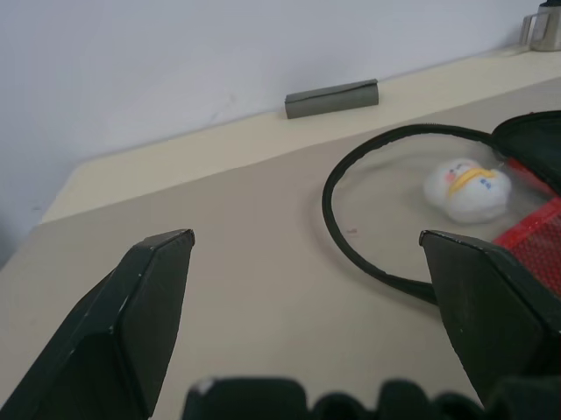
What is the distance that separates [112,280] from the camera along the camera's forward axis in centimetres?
6.7

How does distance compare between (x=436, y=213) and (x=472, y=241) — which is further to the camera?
(x=436, y=213)

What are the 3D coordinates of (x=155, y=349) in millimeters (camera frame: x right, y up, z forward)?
(-26, -29, 72)

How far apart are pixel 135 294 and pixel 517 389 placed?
0.213ft

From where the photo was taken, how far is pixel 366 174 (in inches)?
13.78

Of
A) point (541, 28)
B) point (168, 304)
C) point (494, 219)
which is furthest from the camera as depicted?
point (541, 28)

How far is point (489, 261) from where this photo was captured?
7.2cm

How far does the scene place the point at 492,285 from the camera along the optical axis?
0.070 m

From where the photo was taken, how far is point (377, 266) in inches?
9.78

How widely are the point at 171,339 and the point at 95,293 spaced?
0.024 metres

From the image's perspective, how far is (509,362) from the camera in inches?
2.56

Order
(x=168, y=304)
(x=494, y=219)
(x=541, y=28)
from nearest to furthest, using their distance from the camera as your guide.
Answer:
(x=168, y=304)
(x=494, y=219)
(x=541, y=28)

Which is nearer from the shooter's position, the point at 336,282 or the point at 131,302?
the point at 131,302

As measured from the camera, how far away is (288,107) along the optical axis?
0.580 meters

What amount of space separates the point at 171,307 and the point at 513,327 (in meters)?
0.072

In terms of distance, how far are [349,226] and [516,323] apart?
9.05 inches

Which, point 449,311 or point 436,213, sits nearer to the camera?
point 449,311

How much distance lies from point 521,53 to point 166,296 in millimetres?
769

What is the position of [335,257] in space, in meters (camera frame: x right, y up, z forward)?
(0.045, -0.034, 0.269)

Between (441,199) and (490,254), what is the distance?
0.673 feet

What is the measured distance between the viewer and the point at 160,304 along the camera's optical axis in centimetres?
7.4

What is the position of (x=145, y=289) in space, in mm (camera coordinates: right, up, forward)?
(-26, -15, 67)

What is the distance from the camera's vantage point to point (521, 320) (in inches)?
2.45
